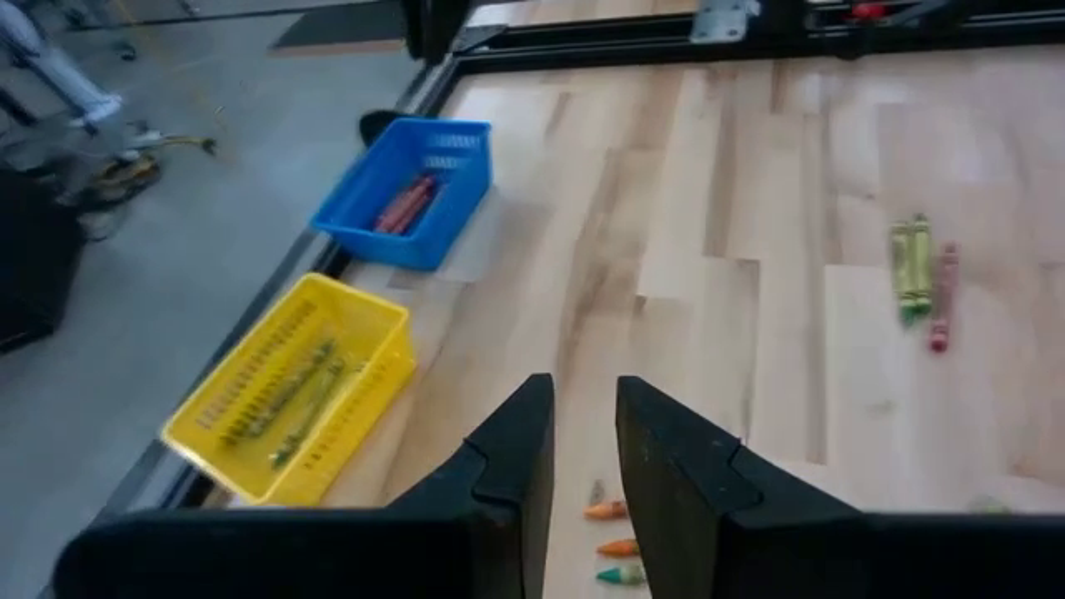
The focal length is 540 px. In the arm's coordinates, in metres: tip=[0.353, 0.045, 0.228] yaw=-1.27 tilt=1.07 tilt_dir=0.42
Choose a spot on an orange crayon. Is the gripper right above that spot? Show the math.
Orange crayon: at (611, 509)
Going straight down, the gripper lands: below the image
Gap right in the image ≈ -0.014 m
Gap up in the image ≈ 0.060 m
Image right, in the arm's axes = (cos(yaw), sin(yaw)) = (cos(-1.27), sin(-1.27)) = (0.296, -0.955)
Image up, in the arm's axes = (-sin(yaw), cos(yaw)) = (0.955, 0.296)
Move = gap right * image right + gap up * image up = -0.014 * (0.296, -0.955) + 0.060 * (0.955, 0.296) = (0.053, 0.031) m
New position = tip + move = (0.353, 0.045) + (0.053, 0.031) = (0.406, 0.076) m
Distance to move = sqrt(0.053^2 + 0.031^2) = 0.061 m
Lined up (within 0.02 m)? 0.061 >= 0.02, so no
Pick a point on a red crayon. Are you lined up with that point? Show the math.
Red crayon: at (949, 258)
Going straight down, the gripper lands: below the image
Gap right in the image ≈ 0.233 m
Gap up in the image ≈ 0.209 m
Image right, in the arm's axes = (cos(yaw), sin(yaw)) = (cos(-1.27), sin(-1.27)) = (0.296, -0.955)
Image up, in the arm's axes = (-sin(yaw), cos(yaw)) = (0.955, 0.296)
Move = gap right * image right + gap up * image up = 0.233 * (0.296, -0.955) + 0.209 * (0.955, 0.296) = (0.269, -0.161) m
New position = tip + move = (0.353, 0.045) + (0.269, -0.161) = (0.622, -0.116) m
Distance to move = sqrt(0.269^2 + (-0.161)^2) = 0.313 m
Lined up (within 0.02 m)? 0.313 >= 0.02, so no
